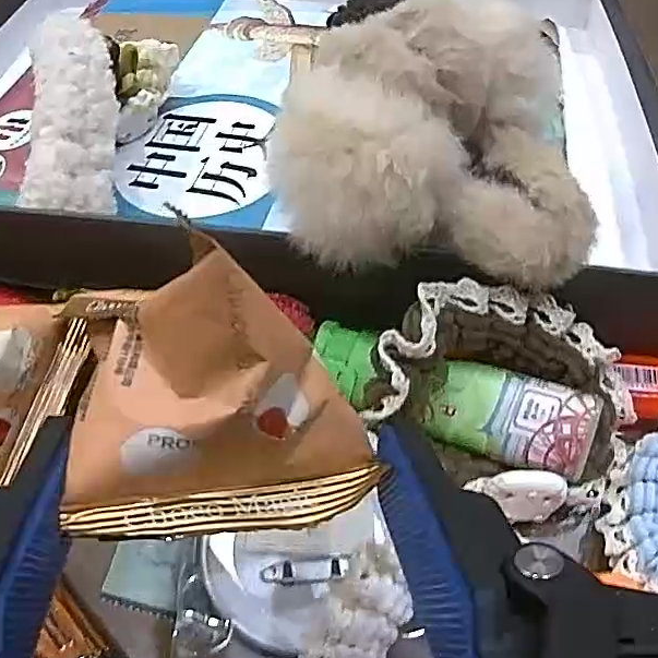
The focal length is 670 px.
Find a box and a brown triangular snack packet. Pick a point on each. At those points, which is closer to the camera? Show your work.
Box: at (650, 278), depth ≈ 15.2 cm
Brown triangular snack packet: at (214, 421), depth ≈ 10.1 cm
Compare the depths: 10.1 < 15.2
Closer to the camera: brown triangular snack packet
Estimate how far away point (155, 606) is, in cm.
15.9
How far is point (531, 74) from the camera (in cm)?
16.8
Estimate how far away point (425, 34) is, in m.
0.163
